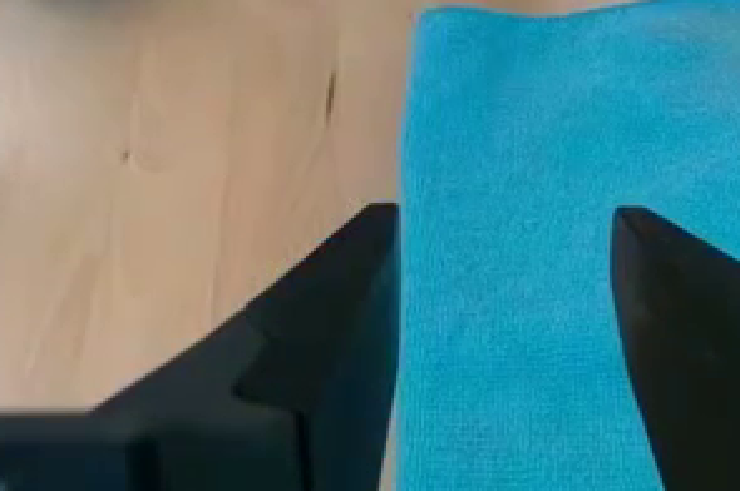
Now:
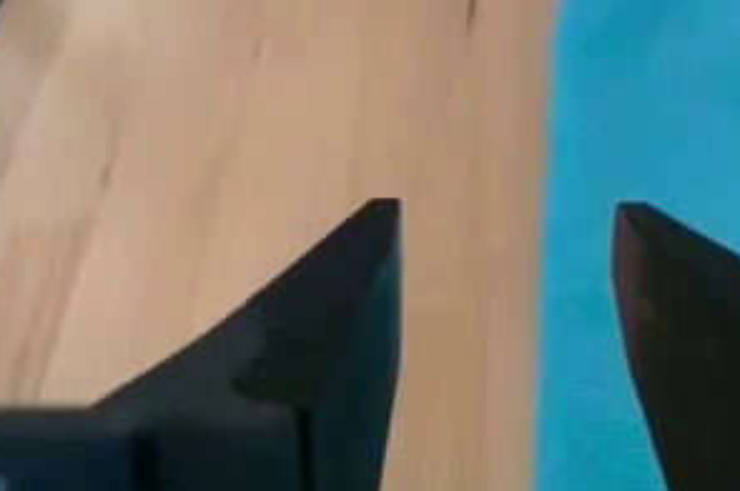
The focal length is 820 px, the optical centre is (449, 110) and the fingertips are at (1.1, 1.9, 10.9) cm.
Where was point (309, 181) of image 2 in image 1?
[179, 281]
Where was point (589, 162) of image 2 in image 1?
[442, 231]
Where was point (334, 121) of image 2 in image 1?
[201, 220]
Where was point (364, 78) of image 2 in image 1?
[229, 176]
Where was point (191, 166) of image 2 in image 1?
[62, 277]
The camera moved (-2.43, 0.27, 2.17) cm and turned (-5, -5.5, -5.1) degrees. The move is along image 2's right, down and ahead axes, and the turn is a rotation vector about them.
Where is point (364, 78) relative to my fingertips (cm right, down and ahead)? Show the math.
Match in image 1: (229, 176)
Lens distortion: small
With the camera's turn undone = (229, 176) rotated by (5, 5.5, 5.1) degrees = (310, 88)
Parallax in x = 310 - 364 = -54 px
Pixels from centre = 310 - 449 = -139 px
Depth = (focal length * move right - pixels from centre * move ahead) / parallax = (820 * (-2.43) - (-139) * 2.17) / (-54) = (-1992.6 - (-301.63)) / (-54) = -1690.97 / (-54) = 31.3 cm
Right of the camera = (x - centre x) * depth / focal length = (364 - 449) * 31.3 / 820 = -3.2 cm
Down from the camera = (y - centre y) * depth / focal length = (78 - 110) * 31.3 / 820 = -1.2 cm
From the fingertips = (right, down, depth) - fingertips = (-3.2, -1.2, 31.3) - (1.1, 1.9, 10.9) = (-4.3, -3.1, 20.4) cm
Is that point where the fingertips would close? no
